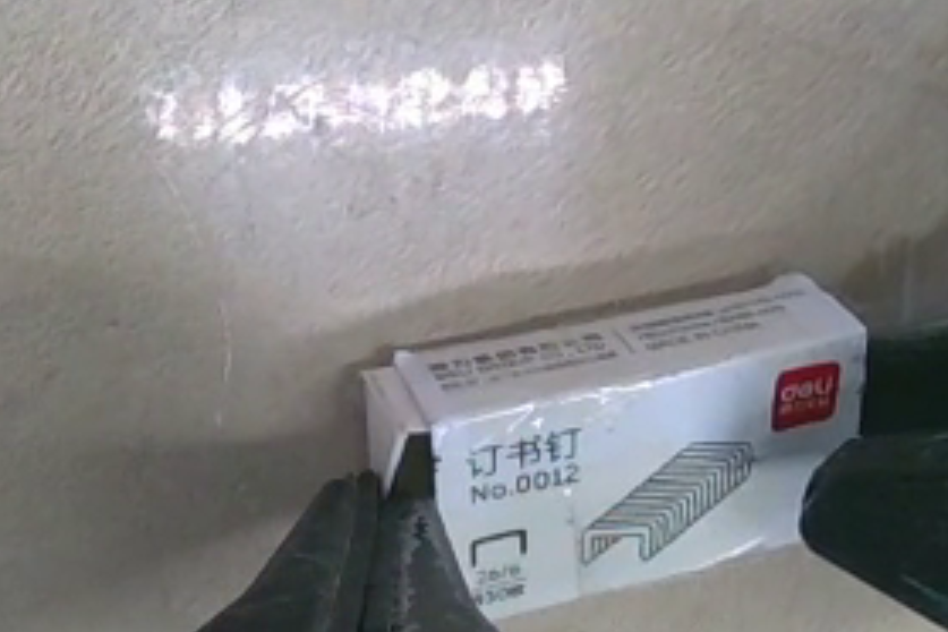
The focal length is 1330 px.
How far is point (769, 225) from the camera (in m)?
0.17
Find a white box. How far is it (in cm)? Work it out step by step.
Position in the image: (640, 446)
Edge pixels: (603, 322), (654, 579)
Size in the image = sqrt((654 - 603)^2 + (579 - 322)^2) = 262 px
Real size ≈ 3.2 cm
Depth = focal length * real size / size in the image = 1330 * 3.2 / 262 = 16.2 cm
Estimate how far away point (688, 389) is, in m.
0.15
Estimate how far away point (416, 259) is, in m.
0.15
